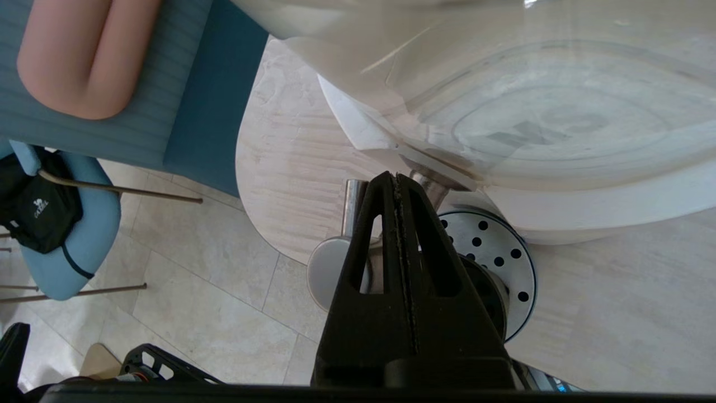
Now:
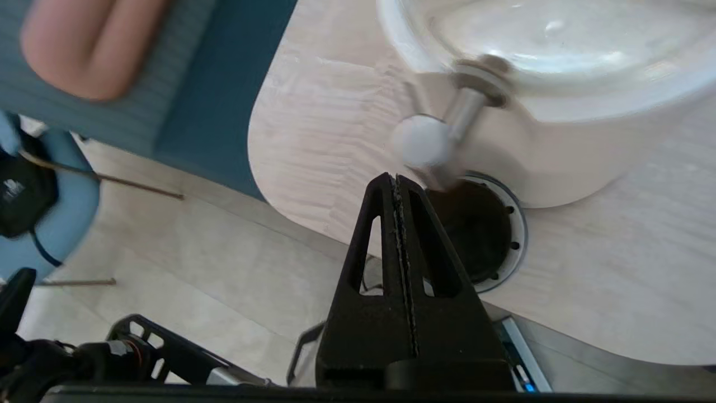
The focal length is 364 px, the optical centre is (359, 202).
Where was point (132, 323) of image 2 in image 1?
[143, 354]
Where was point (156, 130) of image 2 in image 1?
[164, 141]
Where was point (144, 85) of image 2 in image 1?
[146, 98]
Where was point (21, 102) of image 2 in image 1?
[28, 129]
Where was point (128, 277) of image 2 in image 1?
[158, 280]
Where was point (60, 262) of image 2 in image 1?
[91, 273]
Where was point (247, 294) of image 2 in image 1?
[270, 295]
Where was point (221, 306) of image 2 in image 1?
[246, 307]
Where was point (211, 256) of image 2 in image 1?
[233, 258]
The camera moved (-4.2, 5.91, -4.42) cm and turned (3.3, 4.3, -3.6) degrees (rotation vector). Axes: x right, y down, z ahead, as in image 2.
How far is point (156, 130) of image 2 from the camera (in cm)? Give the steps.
Same point in image 1: (164, 141)
Lens distortion: small
Without the rotation = (164, 141) rotated by (-3.3, -4.3, 3.6) degrees = (133, 147)
Shift in x = 133 - 156 = -23 px
Pixels from centre = 133 - 359 = -226 px
Depth = (focal length * move right - pixels from centre * move ahead) / shift = (364 * (-4.2) - (-226) * (-4.42)) / (-23) = (-1528.8 - 998.92) / (-23) = -2527.72 / (-23) = 109.9 cm
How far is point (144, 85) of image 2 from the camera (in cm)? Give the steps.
Same point in image 1: (146, 98)
Lens distortion: small
Without the rotation = (146, 98) rotated by (-3.3, -4.3, 3.6) degrees = (118, 102)
Shift in x = 118 - 144 = -26 px
Pixels from centre = 118 - 359 = -241 px
Depth = (focal length * move right - pixels from centre * move ahead) / shift = (364 * (-4.2) - (-241) * (-4.42)) / (-26) = (-1528.8 - 1065.22) / (-26) = -2594.02 / (-26) = 99.8 cm
